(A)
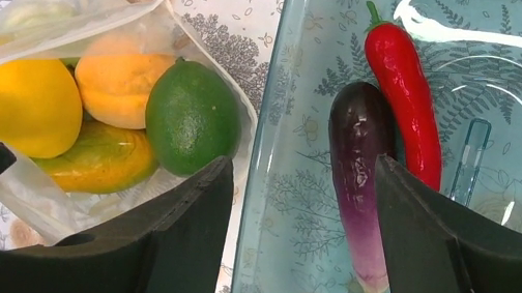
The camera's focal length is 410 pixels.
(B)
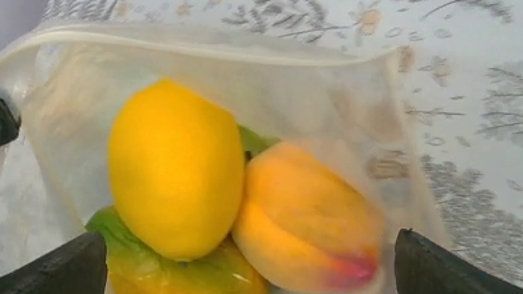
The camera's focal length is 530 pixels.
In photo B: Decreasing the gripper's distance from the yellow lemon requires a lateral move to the left.
